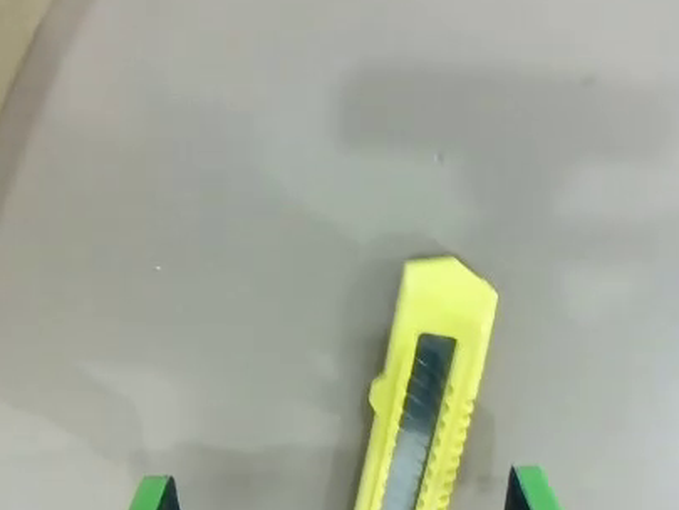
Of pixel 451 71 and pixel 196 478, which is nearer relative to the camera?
pixel 451 71

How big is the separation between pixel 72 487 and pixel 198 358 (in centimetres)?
6.4

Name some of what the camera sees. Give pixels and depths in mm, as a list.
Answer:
- utility knife (426, 433): 145 mm

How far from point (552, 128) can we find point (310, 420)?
3.73 inches

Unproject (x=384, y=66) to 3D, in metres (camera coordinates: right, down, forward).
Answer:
(0.010, -0.043, 0.134)

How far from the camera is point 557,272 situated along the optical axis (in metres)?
0.142

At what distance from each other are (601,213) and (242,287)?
90 mm

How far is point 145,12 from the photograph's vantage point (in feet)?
0.437

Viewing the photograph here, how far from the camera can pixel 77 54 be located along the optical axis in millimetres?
136

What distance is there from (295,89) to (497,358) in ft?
0.267

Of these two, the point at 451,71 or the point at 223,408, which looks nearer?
the point at 451,71

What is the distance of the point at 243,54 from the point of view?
135mm

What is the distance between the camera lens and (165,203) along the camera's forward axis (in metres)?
0.143

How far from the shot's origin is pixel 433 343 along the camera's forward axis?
139 mm

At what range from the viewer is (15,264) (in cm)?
14.9

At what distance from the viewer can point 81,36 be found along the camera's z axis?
0.135 metres

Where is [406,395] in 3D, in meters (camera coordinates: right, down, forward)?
(0.016, 0.033, 0.142)
